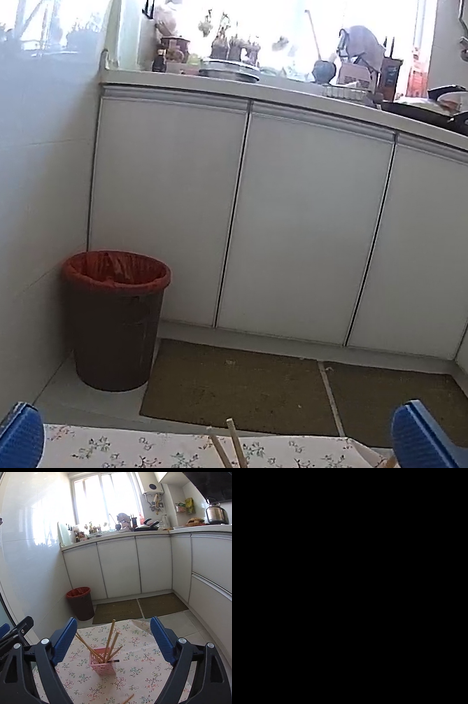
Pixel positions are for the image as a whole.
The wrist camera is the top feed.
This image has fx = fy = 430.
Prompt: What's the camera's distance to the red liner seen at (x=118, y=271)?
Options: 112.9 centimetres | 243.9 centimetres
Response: 112.9 centimetres

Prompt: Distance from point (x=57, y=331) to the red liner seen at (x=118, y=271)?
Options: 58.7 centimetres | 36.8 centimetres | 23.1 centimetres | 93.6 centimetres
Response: 23.1 centimetres

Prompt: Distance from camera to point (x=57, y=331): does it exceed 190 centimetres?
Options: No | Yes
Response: No

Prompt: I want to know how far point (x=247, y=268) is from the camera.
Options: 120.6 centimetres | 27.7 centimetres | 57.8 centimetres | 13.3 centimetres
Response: 120.6 centimetres

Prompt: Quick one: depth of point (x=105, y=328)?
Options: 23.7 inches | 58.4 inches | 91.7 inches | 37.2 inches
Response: 37.2 inches

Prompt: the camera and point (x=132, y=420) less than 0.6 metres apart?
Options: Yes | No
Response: No

